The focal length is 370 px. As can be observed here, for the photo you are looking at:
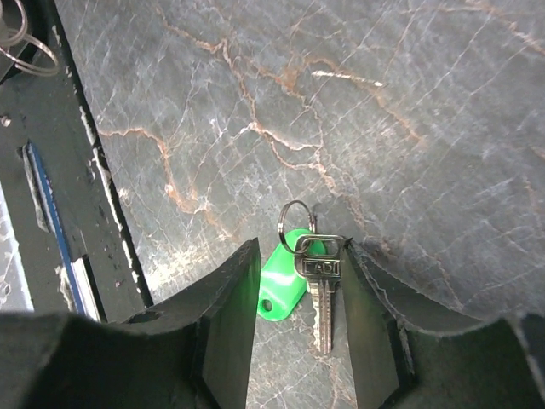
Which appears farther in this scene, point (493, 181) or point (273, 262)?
point (273, 262)

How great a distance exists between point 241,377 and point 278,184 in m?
0.093

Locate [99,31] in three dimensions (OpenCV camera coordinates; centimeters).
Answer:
(-11.2, -11.2, 24.8)

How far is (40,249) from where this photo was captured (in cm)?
28.1

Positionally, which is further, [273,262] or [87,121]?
[87,121]

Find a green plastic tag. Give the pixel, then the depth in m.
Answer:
(279, 289), 0.163 m

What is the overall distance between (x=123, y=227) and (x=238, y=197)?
0.300 ft

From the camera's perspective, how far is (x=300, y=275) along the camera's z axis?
15.7cm

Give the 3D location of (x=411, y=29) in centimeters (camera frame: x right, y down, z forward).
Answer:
(5.4, -6.8, 13.9)

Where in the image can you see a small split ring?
[291, 220]

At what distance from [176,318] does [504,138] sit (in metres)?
0.120

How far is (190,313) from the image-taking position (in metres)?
0.078

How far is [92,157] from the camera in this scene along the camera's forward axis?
0.253 meters

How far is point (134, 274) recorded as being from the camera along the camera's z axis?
23.0 centimetres

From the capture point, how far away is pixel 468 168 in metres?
0.128

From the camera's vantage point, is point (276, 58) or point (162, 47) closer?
point (276, 58)

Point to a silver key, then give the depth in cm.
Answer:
[324, 294], 15.8 cm

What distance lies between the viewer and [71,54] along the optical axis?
0.873 feet

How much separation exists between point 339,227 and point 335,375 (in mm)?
64

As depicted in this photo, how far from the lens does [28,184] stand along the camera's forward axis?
0.290m
